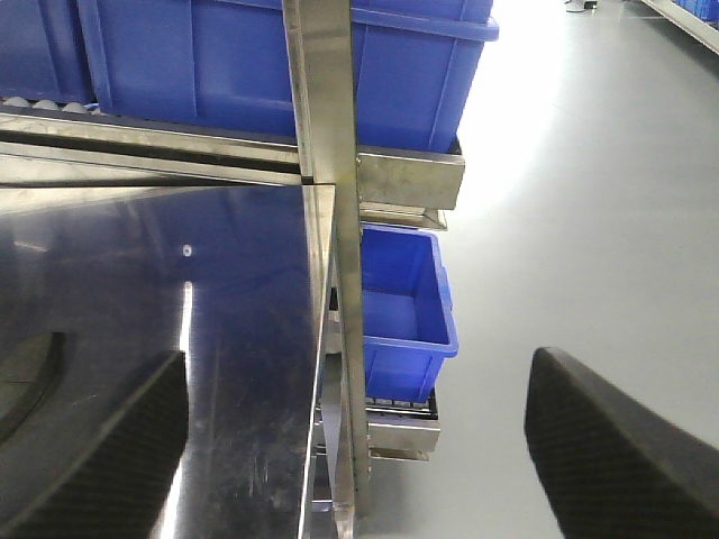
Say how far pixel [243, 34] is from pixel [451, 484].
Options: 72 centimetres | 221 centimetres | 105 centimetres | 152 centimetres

105 centimetres

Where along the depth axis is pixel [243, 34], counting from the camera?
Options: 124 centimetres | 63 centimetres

63 centimetres

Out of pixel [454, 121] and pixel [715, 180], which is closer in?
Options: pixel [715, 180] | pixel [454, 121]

pixel [454, 121]

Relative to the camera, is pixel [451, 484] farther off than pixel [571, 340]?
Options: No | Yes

No

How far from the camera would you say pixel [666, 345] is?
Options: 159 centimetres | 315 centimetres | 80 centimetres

159 centimetres

